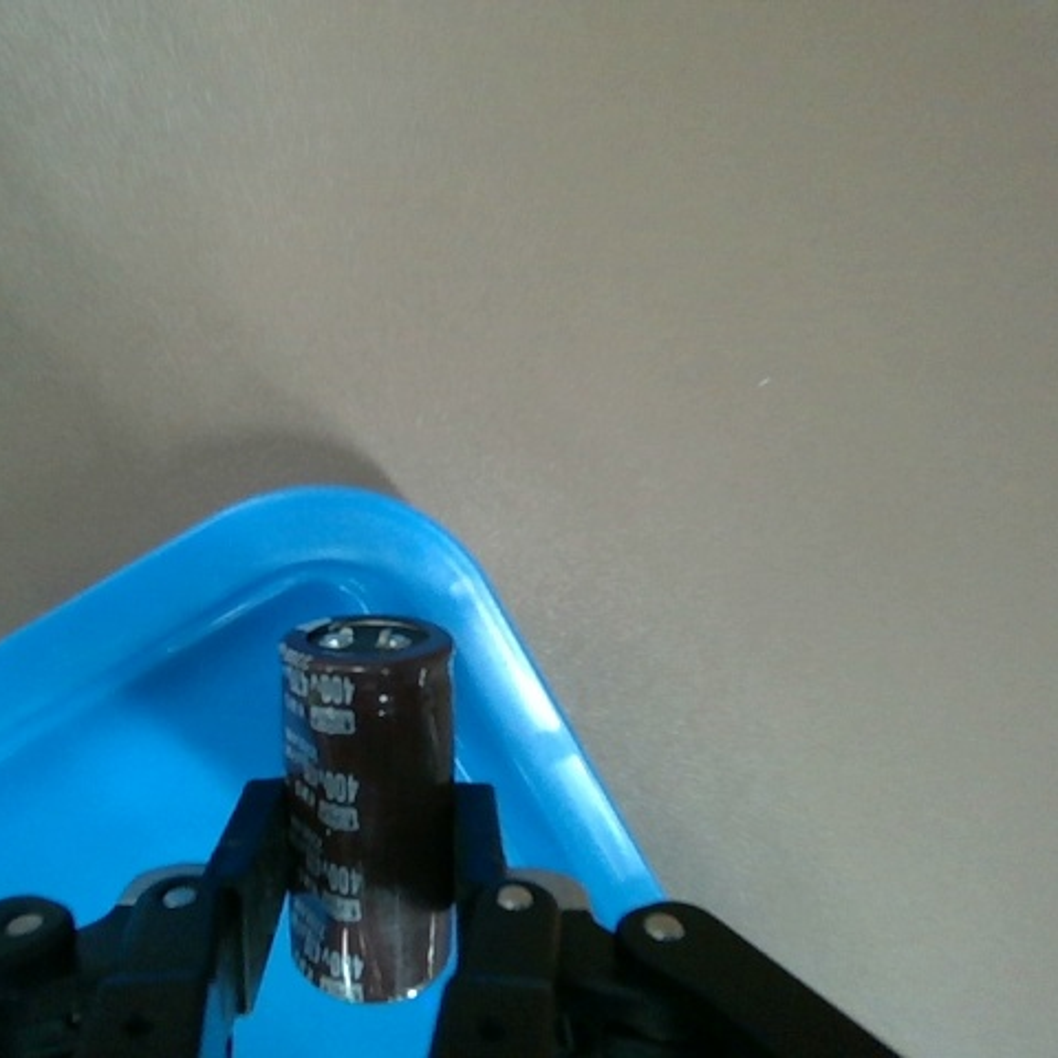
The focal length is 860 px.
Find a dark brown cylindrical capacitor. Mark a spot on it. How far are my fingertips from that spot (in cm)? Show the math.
Where the fingertips would meet: at (367, 861), depth ≈ 16.4 cm
Dark brown cylindrical capacitor: at (364, 805), depth ≈ 13.1 cm
Forward = object depth - fingertip depth = 13.1 - 16.4 = -3.3 cm
Right of the fingertips ≈ 0.2 cm
Down from the fingertips ≈ -2.1 cm
Straight-line distance = √(forward² + right² + down²) = √((-3.3)² + 0.2² + (-2.1)²) = 3.9 cm
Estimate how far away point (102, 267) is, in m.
0.17
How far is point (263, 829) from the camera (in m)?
0.14
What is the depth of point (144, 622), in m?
0.15
